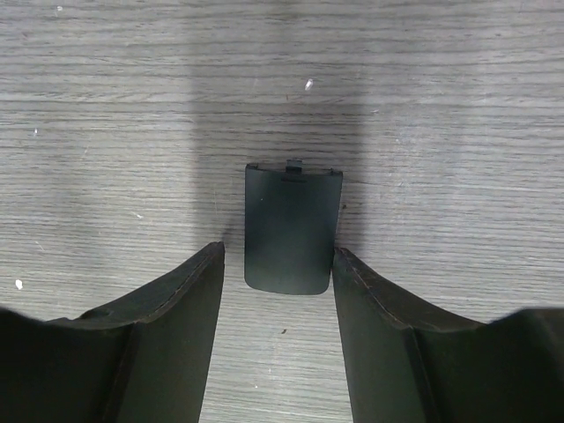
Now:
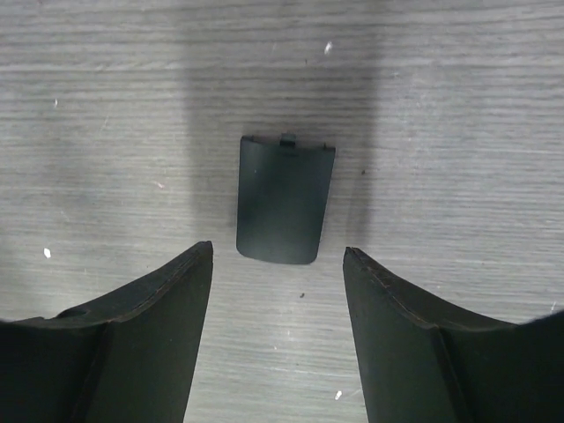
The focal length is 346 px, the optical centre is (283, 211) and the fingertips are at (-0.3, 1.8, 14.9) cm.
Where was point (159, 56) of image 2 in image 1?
[142, 89]
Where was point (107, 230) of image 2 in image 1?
[82, 261]
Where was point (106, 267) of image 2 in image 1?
[80, 300]
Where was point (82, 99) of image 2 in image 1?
[63, 129]
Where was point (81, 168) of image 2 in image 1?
[59, 198]
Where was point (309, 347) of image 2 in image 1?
[292, 386]
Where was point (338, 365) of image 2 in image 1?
[321, 405]
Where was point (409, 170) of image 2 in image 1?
[390, 205]
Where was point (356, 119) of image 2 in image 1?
[337, 154]
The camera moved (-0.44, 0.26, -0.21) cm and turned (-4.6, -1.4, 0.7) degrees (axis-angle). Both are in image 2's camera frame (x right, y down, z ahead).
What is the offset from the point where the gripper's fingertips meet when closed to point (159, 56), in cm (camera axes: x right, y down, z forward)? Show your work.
Same point in image 1: (142, 89)
Lens distortion: small
Without the rotation = (142, 89) rotated by (4.6, 1.4, -0.7) degrees = (146, 60)
Shift in x = 146 - 159 = -13 px
Pixels from centre = 146 - 283 = -137 px
Depth = (focal length × move right - pixels from centre × move ahead) / shift = (346 × (-0.44) - (-137) × (-0.21)) / (-13) = (-152.24 - 28.77) / (-13) = -181.01 / (-13) = 13.9 cm
Right of the camera = (x - centre x) × depth / focal length = (159 - 283) × 13.9 / 346 = -5.0 cm
Down from the camera = (y - centre y) × depth / focal length = (56 - 211) × 13.9 / 346 = -6.2 cm
Offset = (right, down, depth) - fingertips = (-5.0, -6.2, 13.9) - (-0.3, 1.8, 14.9) = (-4.7, -8.0, -1.0) cm
Would closing now pinch that exact spot? no
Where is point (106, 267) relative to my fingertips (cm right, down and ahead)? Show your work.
Same point in image 1: (80, 300)
Lens distortion: small
Without the rotation = (80, 300) rotated by (4.6, 1.4, -0.7) degrees = (95, 272)
Shift in x = 95 - 106 = -11 px
Pixels from centre = 95 - 283 = -188 px
Depth = (focal length × move right - pixels from centre × move ahead) / shift = (346 × (-0.44) - (-188) × (-0.21)) / (-11) = (-152.24 - 39.48) / (-11) = -191.72 / (-11) = 17.4 cm
Right of the camera = (x - centre x) × depth / focal length = (106 - 283) × 17.4 / 346 = -8.9 cm
Down from the camera = (y - centre y) × depth / focal length = (267 - 211) × 17.4 / 346 = 2.8 cm
Offset = (right, down, depth) - fingertips = (-8.9, 2.8, 17.4) - (-0.3, 1.8, 14.9) = (-8.6, 1.0, 2.5) cm
Would closing now pinch that exact spot? no
